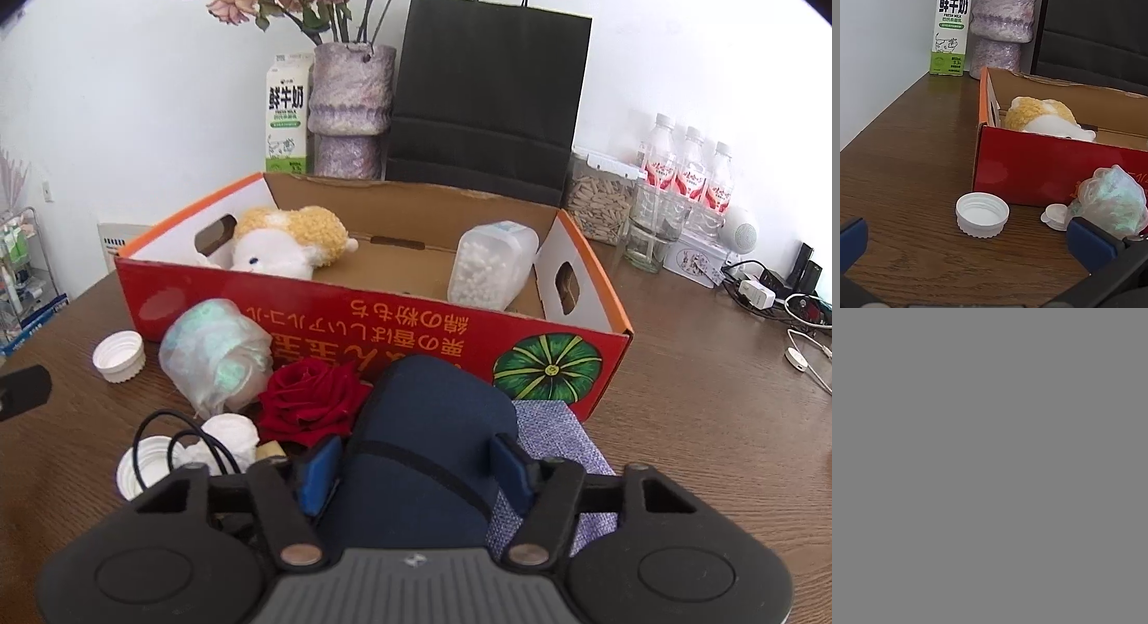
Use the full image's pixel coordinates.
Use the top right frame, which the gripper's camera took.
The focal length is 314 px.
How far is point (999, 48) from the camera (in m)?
0.613
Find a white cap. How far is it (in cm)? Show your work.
Position in the image: (982, 214)
Opposite edges: (955, 213), (1008, 217)
Apparent size = sqrt((1008 - 955)^2 + (217 - 213)^2) = 53 px
True size ≈ 4.1 cm
Depth = focal length * true size / apparent size = 314 * 4.1 / 53 = 24.3 cm
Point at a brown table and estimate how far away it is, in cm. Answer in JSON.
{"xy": [895, 156], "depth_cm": 32.9}
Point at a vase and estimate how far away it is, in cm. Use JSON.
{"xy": [1004, 17], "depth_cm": 56.9}
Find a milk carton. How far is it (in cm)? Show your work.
Position in the image: (951, 24)
Opposite edges: (935, 20), (968, 24)
Apparent size = sqrt((968 - 935)^2 + (24 - 20)^2) = 33 px
True size ≈ 6.9 cm
Depth = focal length * true size / apparent size = 314 * 6.9 / 33 = 65.7 cm
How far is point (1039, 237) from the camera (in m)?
0.239
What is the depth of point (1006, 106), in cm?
46.6
